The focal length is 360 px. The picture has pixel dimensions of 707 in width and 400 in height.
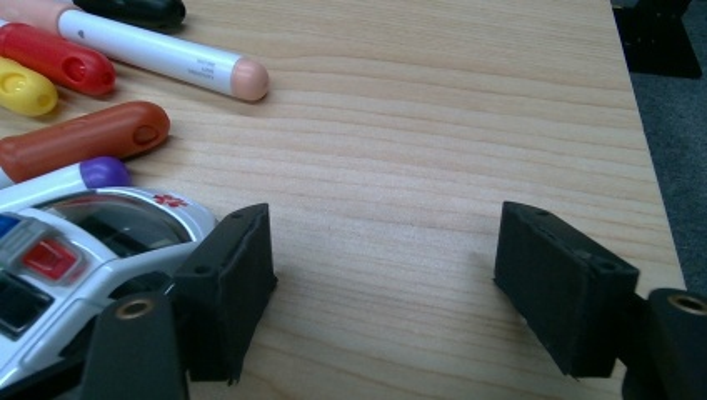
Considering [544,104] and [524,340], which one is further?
[544,104]

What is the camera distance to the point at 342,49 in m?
0.160

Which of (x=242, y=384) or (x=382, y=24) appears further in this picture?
(x=382, y=24)

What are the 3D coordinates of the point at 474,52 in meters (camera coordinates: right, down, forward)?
(0.053, -0.065, 0.158)

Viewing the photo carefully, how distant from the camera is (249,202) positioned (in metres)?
0.121

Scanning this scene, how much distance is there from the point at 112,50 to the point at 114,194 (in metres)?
0.078

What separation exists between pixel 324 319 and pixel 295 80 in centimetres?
9.7

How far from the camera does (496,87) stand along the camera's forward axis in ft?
0.486

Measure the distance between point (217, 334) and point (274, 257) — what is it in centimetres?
5.0

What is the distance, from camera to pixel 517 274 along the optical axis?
0.271 feet

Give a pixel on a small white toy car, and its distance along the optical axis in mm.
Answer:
(75, 242), 81 mm

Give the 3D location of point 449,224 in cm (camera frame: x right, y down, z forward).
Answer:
(3.1, 0.8, 11.7)

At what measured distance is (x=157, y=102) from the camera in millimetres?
143

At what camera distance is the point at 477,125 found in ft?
0.452

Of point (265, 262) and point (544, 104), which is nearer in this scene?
point (265, 262)

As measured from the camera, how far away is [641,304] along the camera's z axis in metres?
0.062

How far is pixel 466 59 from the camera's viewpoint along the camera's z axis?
0.156 m
